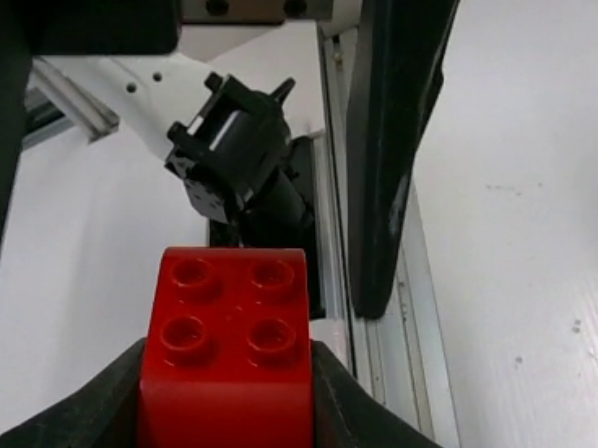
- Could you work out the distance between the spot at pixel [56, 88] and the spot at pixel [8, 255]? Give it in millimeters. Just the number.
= 210
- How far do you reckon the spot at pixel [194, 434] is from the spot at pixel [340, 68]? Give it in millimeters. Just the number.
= 616
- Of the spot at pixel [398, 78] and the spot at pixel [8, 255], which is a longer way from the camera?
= spot at pixel [8, 255]
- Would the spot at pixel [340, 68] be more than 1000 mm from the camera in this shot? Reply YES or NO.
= NO
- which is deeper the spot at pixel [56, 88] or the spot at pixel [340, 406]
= spot at pixel [56, 88]
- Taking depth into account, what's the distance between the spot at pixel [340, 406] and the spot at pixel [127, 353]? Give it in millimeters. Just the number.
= 49
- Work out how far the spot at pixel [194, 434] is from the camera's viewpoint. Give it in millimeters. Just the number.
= 109
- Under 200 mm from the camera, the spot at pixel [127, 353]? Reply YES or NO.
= YES
